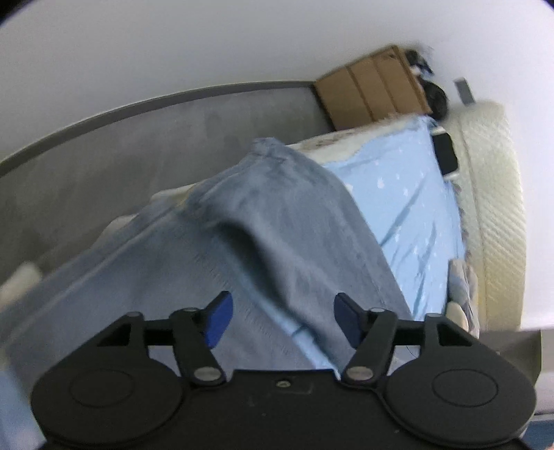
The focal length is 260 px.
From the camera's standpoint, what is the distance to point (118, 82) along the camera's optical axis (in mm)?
459

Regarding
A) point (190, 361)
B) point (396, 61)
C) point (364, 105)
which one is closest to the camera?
point (190, 361)

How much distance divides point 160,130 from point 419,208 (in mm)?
894

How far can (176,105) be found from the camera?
0.794 m

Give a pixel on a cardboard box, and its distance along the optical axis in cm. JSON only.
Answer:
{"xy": [373, 90], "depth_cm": 110.8}

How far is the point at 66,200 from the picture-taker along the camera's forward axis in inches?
21.07

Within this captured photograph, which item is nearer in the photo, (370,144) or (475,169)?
(370,144)

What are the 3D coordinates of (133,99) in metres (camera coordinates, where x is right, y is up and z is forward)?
(-0.463, 0.421, 0.605)

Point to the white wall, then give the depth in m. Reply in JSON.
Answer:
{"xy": [173, 45], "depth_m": 0.439}

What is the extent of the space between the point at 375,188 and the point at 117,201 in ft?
2.317

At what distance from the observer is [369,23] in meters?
0.635

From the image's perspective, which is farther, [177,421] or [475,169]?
[475,169]

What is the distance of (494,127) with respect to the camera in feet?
3.353

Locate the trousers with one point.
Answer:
(270,221)

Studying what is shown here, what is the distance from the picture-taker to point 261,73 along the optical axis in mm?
892

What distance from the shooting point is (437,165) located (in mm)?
1103

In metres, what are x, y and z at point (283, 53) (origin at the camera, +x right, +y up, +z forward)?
(-0.007, 0.659, 0.752)

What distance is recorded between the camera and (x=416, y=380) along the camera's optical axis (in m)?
0.053

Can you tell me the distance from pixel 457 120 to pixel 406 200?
3.355 feet

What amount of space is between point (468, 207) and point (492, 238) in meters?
0.288
